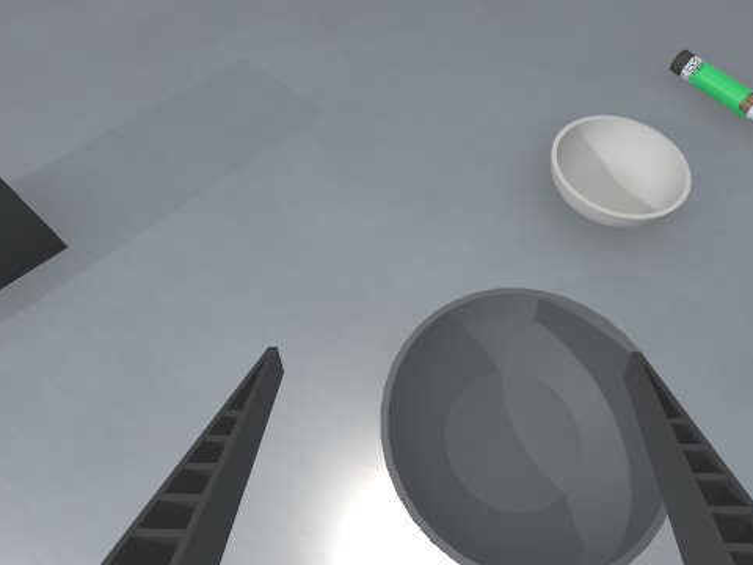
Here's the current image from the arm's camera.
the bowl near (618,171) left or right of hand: right
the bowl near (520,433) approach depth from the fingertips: 3.7 cm
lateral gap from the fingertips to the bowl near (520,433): right by 3.2 cm
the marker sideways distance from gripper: right by 19.3 cm
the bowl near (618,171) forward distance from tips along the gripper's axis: 19.4 cm
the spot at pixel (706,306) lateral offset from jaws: right by 13.9 cm
